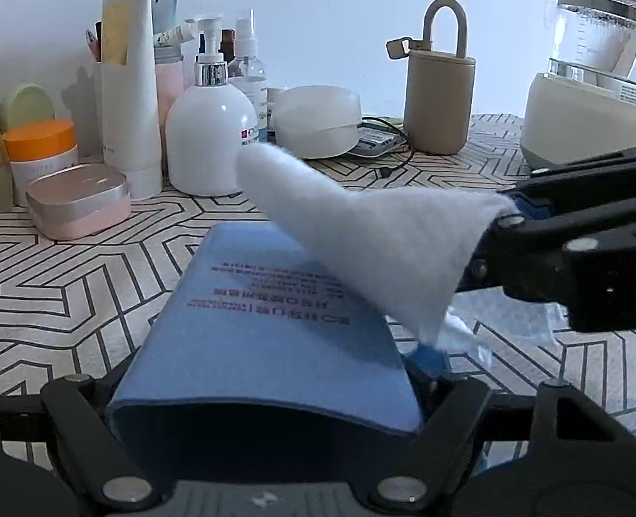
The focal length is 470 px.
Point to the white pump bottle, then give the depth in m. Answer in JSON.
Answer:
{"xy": [211, 135], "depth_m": 0.344}

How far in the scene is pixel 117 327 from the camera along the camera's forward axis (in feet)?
0.72

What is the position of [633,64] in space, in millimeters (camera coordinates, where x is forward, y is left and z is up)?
(369, -330, 192)

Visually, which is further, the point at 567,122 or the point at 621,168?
the point at 567,122

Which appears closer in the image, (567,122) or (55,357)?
(55,357)

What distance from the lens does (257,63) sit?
0.40 m

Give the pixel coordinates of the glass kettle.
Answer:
(608,27)

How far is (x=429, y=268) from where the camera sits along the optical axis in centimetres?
11.3

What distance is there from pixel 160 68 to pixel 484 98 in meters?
0.57

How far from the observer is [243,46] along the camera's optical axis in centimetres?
38.8

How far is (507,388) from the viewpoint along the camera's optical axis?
0.20 metres

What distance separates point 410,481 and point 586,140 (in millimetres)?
448

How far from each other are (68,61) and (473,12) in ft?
1.92

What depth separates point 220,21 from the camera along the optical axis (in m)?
0.33

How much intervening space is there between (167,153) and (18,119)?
158mm

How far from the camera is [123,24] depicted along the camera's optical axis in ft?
0.95

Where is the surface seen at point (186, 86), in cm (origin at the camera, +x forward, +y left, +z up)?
(35.6, 10.6, 14.2)

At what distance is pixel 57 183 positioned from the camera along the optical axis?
0.30 m

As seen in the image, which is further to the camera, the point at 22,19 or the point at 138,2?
the point at 22,19
